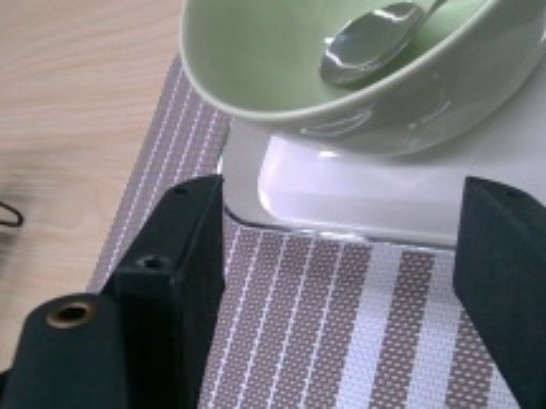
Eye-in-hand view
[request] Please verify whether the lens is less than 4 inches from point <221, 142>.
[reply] No.
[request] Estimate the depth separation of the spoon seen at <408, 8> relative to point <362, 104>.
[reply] 2.6 inches.
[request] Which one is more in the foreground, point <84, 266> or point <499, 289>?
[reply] Point <499, 289>.
